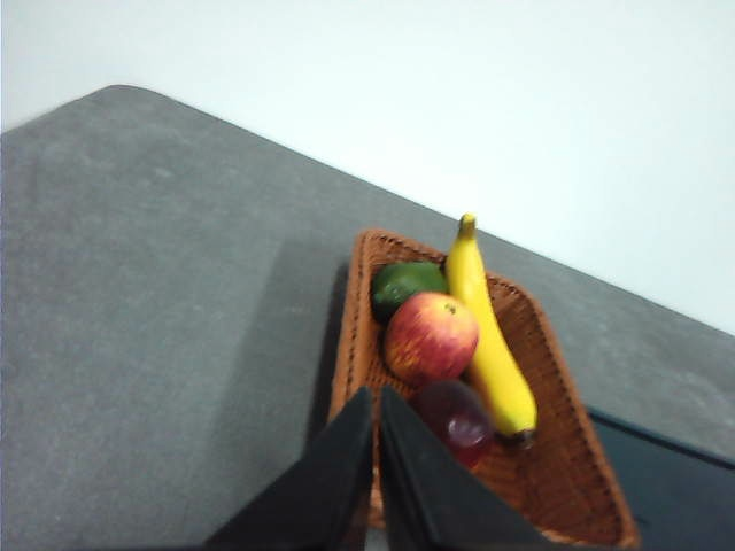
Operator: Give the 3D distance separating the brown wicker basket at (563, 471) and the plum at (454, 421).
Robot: 10.4 centimetres
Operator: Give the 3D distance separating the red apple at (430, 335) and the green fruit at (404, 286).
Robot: 7.4 centimetres
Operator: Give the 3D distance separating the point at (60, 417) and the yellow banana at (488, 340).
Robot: 30.8 centimetres
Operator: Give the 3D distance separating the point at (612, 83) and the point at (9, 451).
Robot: 74.3 centimetres
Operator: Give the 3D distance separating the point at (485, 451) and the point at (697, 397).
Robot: 46.9 centimetres
